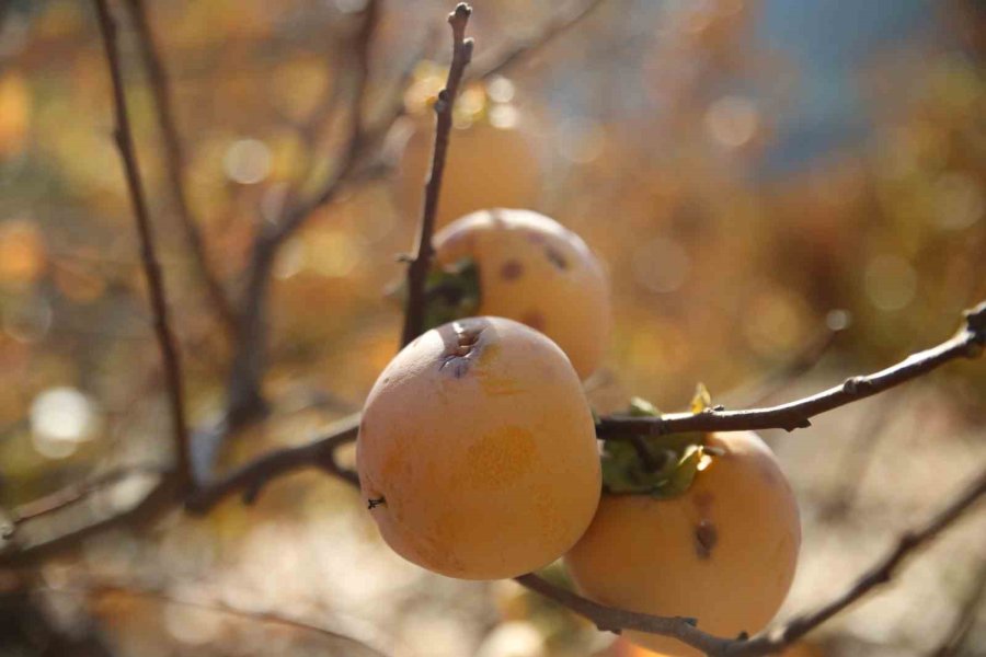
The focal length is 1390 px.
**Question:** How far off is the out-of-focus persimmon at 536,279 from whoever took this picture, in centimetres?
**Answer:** 42.8 cm

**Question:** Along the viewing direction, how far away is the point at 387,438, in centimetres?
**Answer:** 35.4 cm

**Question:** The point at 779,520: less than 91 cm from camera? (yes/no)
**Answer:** yes

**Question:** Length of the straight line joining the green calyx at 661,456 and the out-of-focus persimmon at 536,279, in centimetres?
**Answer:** 6.9 cm

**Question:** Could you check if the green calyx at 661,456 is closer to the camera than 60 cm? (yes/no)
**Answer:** yes

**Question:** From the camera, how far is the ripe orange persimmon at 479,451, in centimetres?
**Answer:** 34.7 cm

